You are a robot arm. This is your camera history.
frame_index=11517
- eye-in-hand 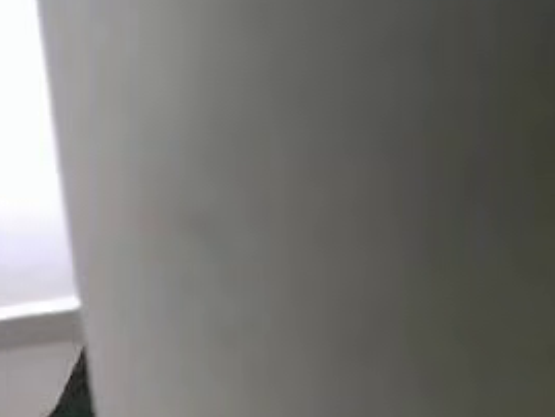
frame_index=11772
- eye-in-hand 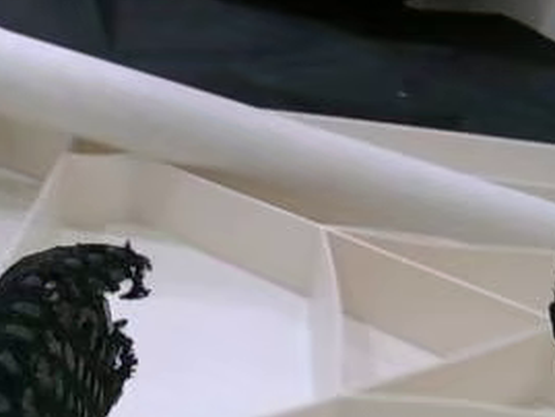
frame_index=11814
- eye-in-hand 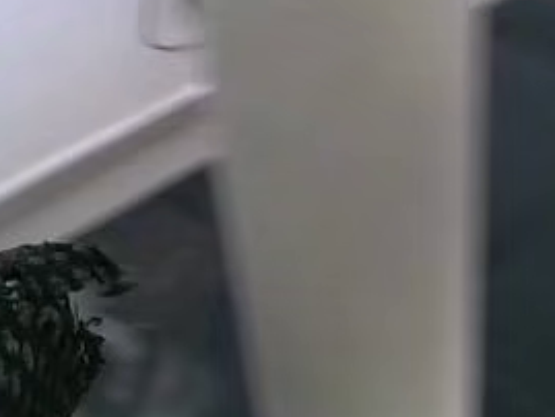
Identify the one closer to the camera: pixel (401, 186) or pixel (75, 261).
Pixel (75, 261), by the look of it.
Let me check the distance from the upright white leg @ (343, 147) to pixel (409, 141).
It's about 0.010 meters.
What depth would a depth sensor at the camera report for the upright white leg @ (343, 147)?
Looks like 0.120 meters.
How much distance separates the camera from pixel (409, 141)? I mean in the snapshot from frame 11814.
Pixel (409, 141) sits about 0.122 meters away.
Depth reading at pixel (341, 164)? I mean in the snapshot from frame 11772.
That's 0.340 meters.
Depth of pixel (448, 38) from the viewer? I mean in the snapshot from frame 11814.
0.118 meters from the camera.
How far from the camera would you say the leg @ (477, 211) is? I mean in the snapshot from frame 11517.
Around 0.048 meters.
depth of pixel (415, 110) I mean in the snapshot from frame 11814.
0.120 meters.
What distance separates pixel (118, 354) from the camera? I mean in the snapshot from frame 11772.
Maybe 0.096 meters.
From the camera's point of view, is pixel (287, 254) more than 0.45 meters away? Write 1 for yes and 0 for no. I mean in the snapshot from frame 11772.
0
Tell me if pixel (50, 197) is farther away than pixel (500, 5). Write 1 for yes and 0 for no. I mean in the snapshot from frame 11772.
0
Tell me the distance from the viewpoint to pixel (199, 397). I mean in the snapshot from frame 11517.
Depth: 0.057 meters.
